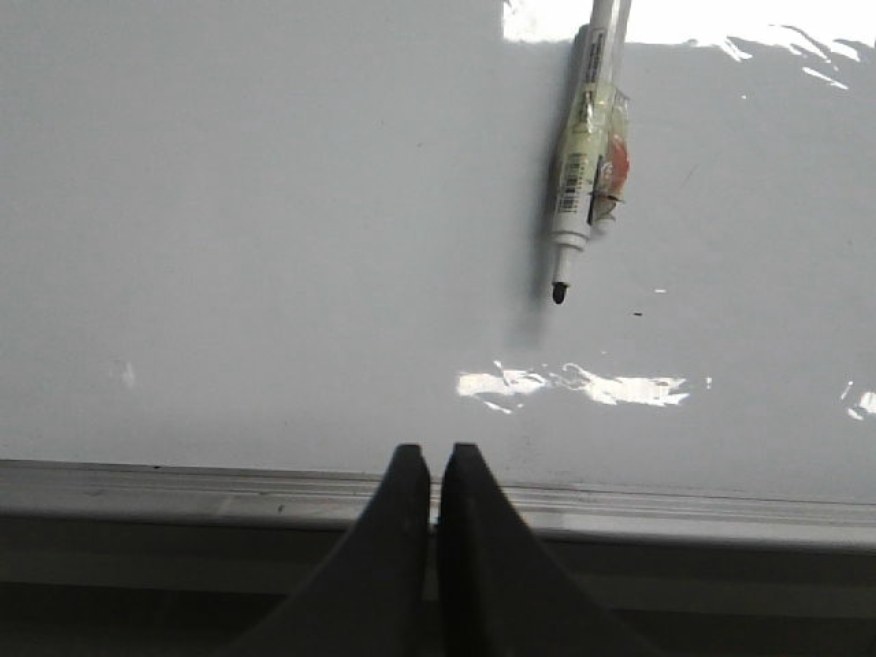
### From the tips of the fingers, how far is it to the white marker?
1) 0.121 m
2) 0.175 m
2

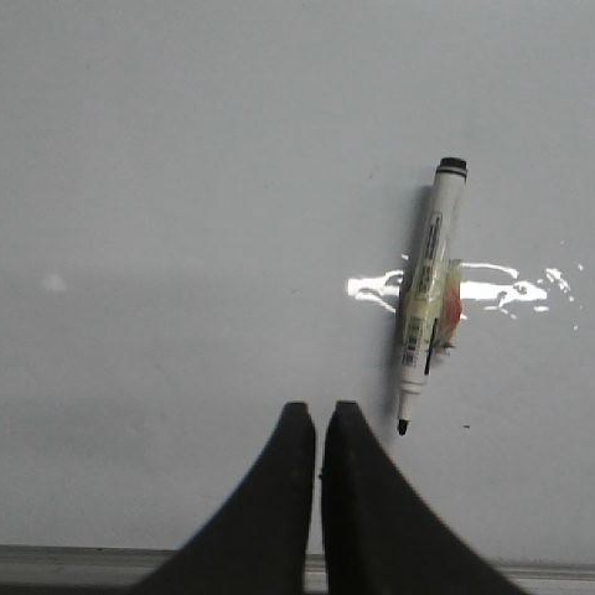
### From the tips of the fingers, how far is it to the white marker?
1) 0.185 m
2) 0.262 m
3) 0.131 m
1

